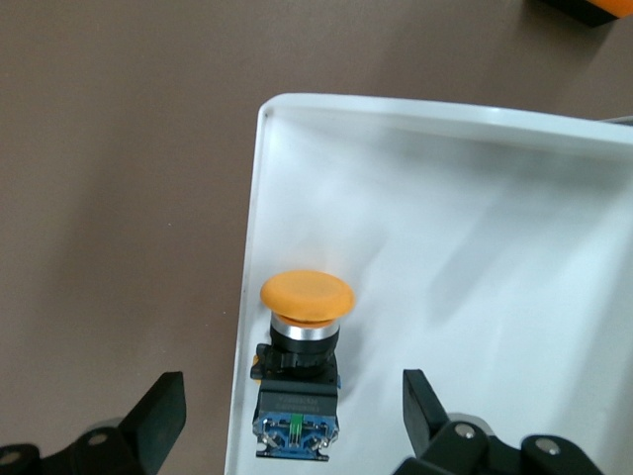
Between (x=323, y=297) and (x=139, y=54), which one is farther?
(x=139, y=54)

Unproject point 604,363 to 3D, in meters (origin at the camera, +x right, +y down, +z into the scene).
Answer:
(0.151, 0.066, 0.200)

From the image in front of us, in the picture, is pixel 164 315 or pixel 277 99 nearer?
pixel 277 99

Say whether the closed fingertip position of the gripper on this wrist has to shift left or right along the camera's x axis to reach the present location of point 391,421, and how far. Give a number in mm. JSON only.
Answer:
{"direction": "right", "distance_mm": 52}

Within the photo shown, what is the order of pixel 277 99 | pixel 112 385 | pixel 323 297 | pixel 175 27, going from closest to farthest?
pixel 277 99
pixel 323 297
pixel 175 27
pixel 112 385

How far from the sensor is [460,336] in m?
0.201

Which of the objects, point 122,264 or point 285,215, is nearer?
point 285,215

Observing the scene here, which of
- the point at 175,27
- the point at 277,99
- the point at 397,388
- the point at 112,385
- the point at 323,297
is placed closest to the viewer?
the point at 277,99

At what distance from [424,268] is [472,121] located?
9.7 cm

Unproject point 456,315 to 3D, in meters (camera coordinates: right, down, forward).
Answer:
(0.071, 0.039, 0.198)

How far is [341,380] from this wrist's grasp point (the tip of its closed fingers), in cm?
5.1

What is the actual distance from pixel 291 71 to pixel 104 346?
347 mm

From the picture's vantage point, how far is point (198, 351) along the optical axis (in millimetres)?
419

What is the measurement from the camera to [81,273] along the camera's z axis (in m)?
0.392

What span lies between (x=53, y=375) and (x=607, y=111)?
63.7cm

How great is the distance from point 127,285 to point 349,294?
30.7cm

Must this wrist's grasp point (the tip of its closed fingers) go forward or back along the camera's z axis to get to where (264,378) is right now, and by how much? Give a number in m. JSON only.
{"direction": "forward", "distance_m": 0.020}

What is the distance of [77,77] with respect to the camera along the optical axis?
349mm

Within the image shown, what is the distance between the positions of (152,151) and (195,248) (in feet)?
0.338

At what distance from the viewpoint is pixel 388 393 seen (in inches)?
8.32

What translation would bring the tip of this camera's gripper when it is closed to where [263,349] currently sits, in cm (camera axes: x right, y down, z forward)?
(-1.7, -0.4, 2.8)

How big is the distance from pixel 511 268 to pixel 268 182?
0.126m

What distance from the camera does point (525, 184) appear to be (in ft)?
0.566

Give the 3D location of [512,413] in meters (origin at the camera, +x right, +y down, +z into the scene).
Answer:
(0.109, 0.098, 0.213)

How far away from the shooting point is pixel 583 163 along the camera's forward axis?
0.551 ft

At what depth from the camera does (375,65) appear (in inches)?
13.93

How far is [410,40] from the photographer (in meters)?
0.349
